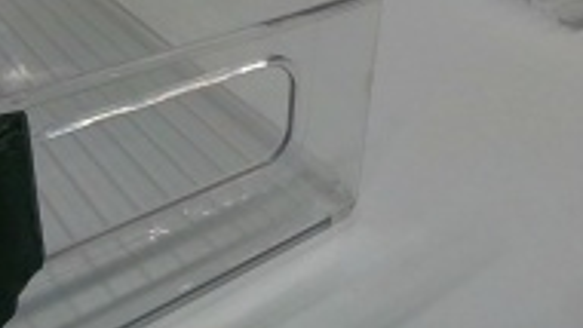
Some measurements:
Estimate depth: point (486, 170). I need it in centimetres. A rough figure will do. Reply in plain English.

Around 23 cm.

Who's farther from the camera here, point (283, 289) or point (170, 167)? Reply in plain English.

Point (170, 167) is the more distant one.

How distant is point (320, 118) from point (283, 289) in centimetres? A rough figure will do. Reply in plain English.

Close to 5 cm.

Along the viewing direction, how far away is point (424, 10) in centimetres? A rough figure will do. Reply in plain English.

I'd estimate 33 cm.

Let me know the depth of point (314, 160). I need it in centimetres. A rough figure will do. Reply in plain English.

It's 19 cm away.

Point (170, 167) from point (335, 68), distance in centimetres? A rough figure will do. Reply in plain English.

I'd say 8 cm.

